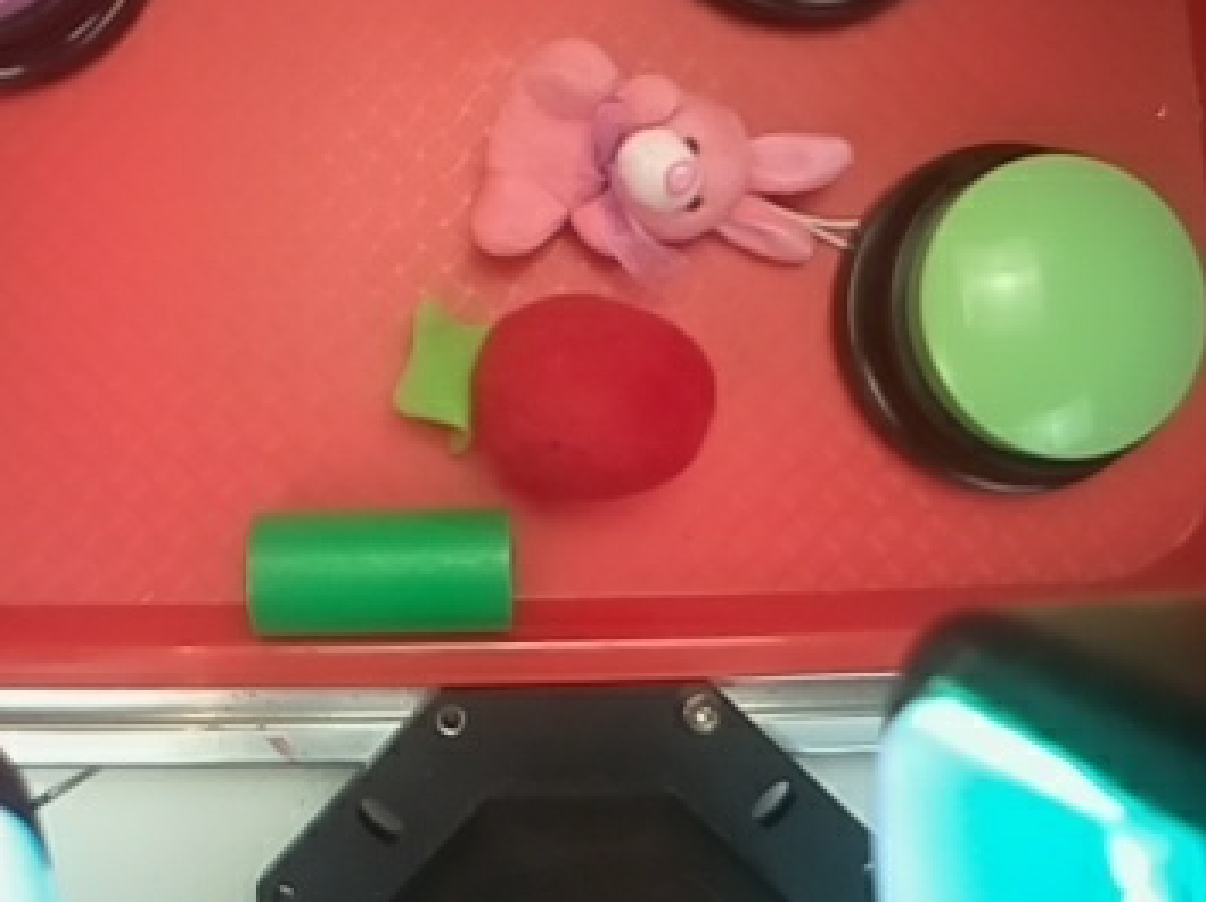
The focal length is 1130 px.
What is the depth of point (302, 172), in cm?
28.5
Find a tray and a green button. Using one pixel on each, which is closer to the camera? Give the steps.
Tray: at (15, 346), depth ≈ 28.1 cm
Green button: at (1064, 278), depth ≈ 25.2 cm
Compare the depths: 25.2 < 28.1
Answer: green button
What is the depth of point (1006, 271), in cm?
25.3
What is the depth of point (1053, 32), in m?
0.292
